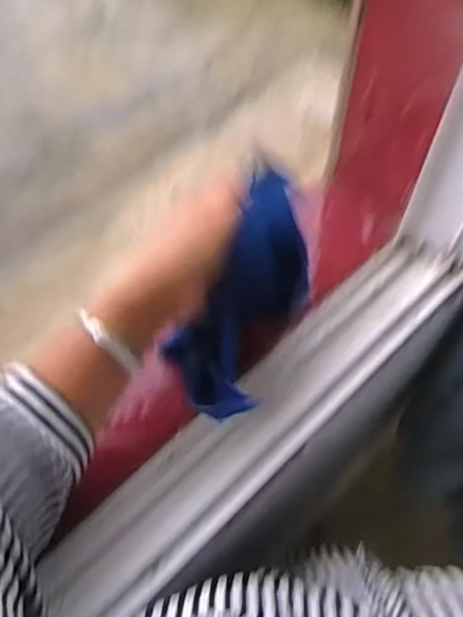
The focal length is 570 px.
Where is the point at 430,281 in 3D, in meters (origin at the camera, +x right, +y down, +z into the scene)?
(0.175, -0.024, 0.497)

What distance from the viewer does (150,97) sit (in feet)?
6.726

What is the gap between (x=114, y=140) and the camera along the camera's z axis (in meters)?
1.968

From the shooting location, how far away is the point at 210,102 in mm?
1998

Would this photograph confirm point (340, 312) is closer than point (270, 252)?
No

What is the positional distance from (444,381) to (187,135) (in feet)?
4.818

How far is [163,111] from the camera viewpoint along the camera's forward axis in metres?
2.003

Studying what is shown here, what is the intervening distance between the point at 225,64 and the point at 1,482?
79.64 inches

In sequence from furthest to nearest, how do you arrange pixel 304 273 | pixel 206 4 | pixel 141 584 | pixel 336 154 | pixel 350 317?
1. pixel 206 4
2. pixel 336 154
3. pixel 350 317
4. pixel 304 273
5. pixel 141 584

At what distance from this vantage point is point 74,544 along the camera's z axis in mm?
408

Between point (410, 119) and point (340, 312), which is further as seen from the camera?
point (340, 312)

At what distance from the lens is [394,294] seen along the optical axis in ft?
1.640

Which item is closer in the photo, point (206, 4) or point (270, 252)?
point (270, 252)

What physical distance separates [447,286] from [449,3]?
0.223m

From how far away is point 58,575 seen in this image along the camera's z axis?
0.397 metres

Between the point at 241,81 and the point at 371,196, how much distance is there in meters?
1.697

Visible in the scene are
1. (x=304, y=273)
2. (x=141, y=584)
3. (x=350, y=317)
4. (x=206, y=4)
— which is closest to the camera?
(x=141, y=584)

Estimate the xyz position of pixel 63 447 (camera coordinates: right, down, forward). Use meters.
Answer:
(-0.102, 0.085, 0.352)

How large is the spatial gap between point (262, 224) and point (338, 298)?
14.7 centimetres

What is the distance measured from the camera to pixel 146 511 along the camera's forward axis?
1.355 feet

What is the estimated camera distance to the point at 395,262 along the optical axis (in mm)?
517

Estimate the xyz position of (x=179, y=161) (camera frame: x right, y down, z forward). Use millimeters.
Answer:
(-157, -450, 1739)

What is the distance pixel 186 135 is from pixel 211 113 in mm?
139
